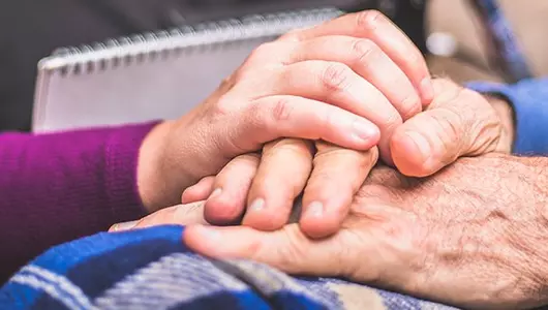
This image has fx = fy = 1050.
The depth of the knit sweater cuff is 65 centimetres.
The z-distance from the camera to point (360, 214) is 51 centimetres.
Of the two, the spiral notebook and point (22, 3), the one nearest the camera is the spiral notebook.
